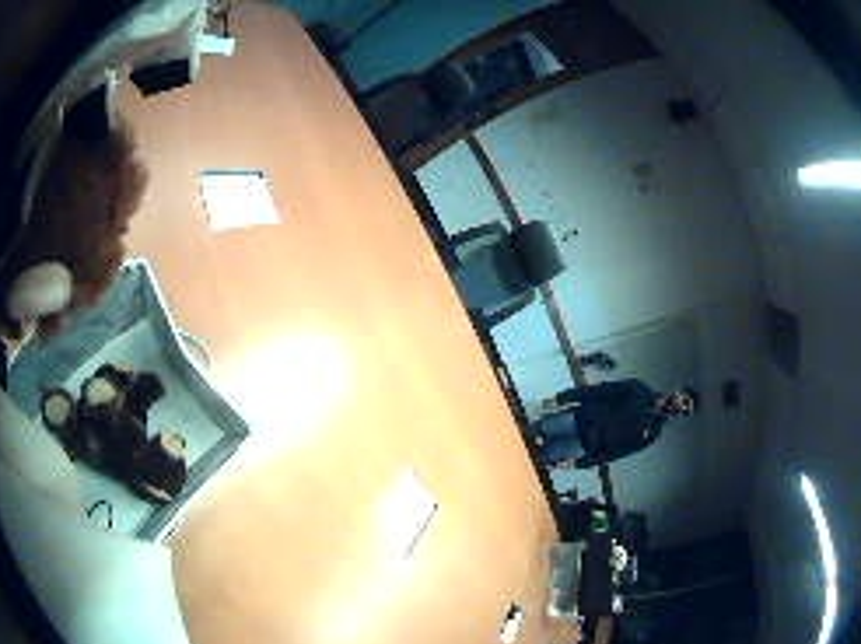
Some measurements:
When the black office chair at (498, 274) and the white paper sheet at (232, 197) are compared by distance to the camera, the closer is the white paper sheet.
